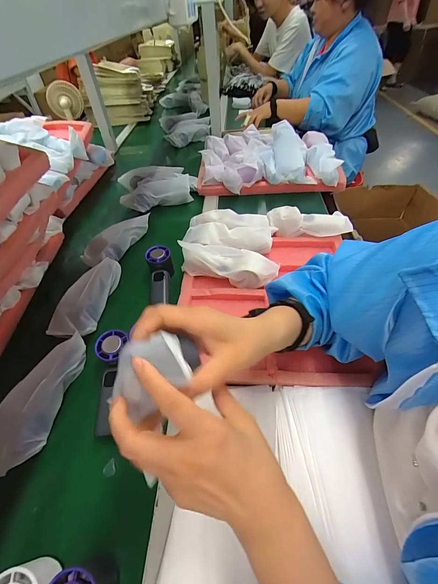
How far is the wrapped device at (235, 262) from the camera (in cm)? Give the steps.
Edges: (183, 258), (278, 274)
True size ≈ 18.7 cm
Size in the image = √((278 - 183)² + (274 - 258)²) = 96 px
Focal length ≈ 280 px
Distance = focal length × true size / size in the image = 280 × 18.7 / 96 = 54.5 cm
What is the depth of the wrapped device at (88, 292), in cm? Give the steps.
Edges: (106, 257), (68, 336)
True size ≈ 17.1 cm
Size in the image = √((106 - 68)² + (336 - 257)²) = 88 px
Distance = focal length × true size / size in the image = 280 × 17.1 / 88 = 54.4 cm
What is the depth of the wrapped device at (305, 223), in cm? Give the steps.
Edges: (269, 221), (351, 222)
True size ≈ 18.2 cm
Size in the image = √((351 - 269)² + (222 - 221)²) = 82 px
Distance = focal length × true size / size in the image = 280 × 18.2 / 82 = 62.1 cm
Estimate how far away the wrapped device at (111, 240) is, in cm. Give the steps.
Edges: (82, 261), (149, 214)
True size ≈ 19.5 cm
Size in the image = √((149 - 82)² + (261 - 214)²) = 82 px
Distance = focal length × true size / size in the image = 280 × 19.5 / 82 = 66.6 cm
